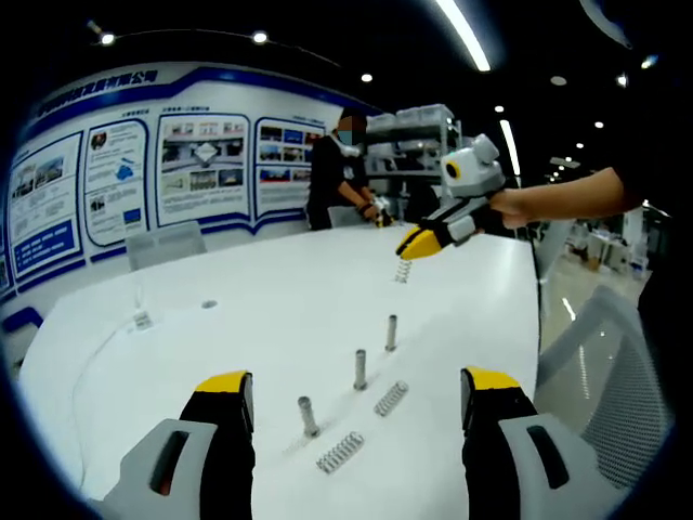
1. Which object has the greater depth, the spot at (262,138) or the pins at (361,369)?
The spot at (262,138).
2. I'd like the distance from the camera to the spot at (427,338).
0.358 meters.
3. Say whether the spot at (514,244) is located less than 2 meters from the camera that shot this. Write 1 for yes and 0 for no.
1
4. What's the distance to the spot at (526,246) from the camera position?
1.116 meters.
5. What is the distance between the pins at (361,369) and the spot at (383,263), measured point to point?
0.532 meters.
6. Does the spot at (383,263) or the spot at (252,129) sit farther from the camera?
The spot at (252,129).
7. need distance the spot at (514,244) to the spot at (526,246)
0.084 meters.
